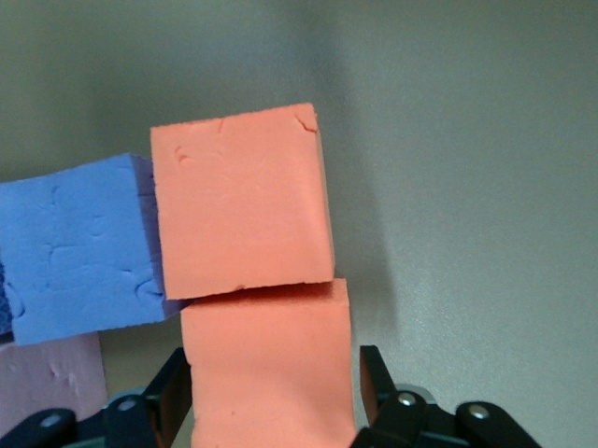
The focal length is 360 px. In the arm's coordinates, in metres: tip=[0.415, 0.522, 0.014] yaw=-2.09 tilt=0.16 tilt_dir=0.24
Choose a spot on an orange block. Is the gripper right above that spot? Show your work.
Orange block: pixel (268, 349)
Spot straight below the gripper: (277, 356)
Error right in the image ≈ 0.004 m
Error up in the image ≈ 0.017 m
Image right, in the arm's axes = (cos(yaw), sin(yaw)) = (cos(-2.09), sin(-2.09)) = (-0.496, -0.868)
Image up, in the arm's axes = (-sin(yaw), cos(yaw)) = (0.868, -0.496)
Move = error right · image right + error up · image up = 0.004 · (-0.496, -0.868) + 0.017 · (0.868, -0.496) = (0.013, -0.012) m
Target = tip + move = (0.415, 0.522) + (0.013, -0.012) = (0.428, 0.510) m
Distance to move = √(0.013² + (-0.012)²) = 0.018 m
Lined up (within 0.02 m)? 0.018 < 0.02, so yes
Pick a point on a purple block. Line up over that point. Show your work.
Purple block: pixel (52, 373)
Spot straight below the gripper: (277, 356)
Error right in the image ≈ -0.100 m
Error up in the image ≈ -0.005 m
Image right, in the arm's axes = (cos(yaw), sin(yaw)) = (cos(-2.09), sin(-2.09)) = (-0.496, -0.868)
Image up, in the arm's axes = (-sin(yaw), cos(yaw)) = (0.868, -0.496)
Move = error right · image right + error up · image up = -0.100 · (-0.496, -0.868) + (-0.005) · (0.868, -0.496) = (0.045, 0.089) m
Target = tip + move = (0.415, 0.522) + (0.045, 0.089) = (0.460, 0.611) m
Distance to move = √(0.045² + 0.089²) = 0.100 m
Lined up before moving (within 0.02 m)? 0.100 ≥ 0.02, so no
